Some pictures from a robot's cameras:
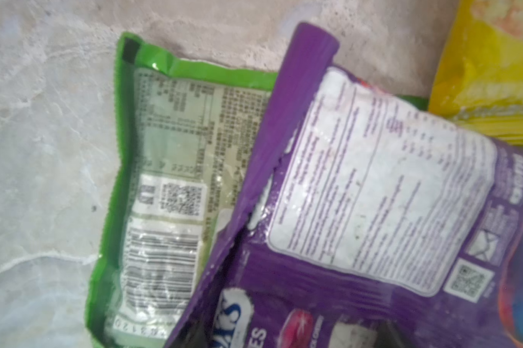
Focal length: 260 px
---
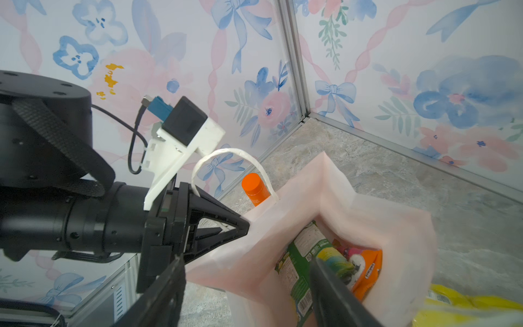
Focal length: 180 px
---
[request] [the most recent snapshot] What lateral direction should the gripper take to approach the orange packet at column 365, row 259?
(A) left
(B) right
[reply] (B)
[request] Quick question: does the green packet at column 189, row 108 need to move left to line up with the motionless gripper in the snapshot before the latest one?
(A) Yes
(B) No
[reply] (B)
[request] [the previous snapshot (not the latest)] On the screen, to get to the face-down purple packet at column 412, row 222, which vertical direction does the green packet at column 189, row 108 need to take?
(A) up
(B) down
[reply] (B)
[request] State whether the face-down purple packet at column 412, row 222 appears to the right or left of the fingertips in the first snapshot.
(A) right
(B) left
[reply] (A)
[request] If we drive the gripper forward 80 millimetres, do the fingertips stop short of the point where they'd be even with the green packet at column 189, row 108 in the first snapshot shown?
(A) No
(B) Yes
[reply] (A)
